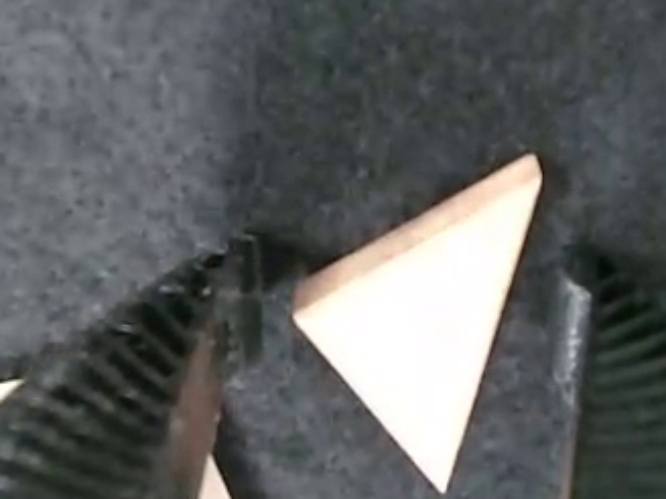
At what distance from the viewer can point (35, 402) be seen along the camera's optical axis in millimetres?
98

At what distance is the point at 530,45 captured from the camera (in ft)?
0.324

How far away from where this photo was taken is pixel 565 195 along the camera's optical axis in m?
0.108

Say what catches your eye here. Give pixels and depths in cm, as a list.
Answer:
- small natural-wood triangle [429, 311]: 11.6 cm

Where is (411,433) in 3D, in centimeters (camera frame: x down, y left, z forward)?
(2.5, -1.1, 12.7)

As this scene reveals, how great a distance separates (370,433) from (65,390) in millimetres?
45

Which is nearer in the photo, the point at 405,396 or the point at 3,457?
the point at 3,457

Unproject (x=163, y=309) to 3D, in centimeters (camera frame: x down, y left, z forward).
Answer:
(0.7, 2.0, 11.1)

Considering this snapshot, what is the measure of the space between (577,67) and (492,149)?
0.044ft

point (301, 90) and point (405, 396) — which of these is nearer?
point (301, 90)

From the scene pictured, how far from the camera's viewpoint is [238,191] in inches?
4.34

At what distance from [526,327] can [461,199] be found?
21 millimetres

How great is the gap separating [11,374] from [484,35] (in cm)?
7.7

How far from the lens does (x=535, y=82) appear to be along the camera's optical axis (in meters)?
0.101

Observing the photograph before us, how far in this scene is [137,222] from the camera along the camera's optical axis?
0.113 meters

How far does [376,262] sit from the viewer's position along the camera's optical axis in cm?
11.3

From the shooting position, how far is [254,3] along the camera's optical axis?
0.322 feet
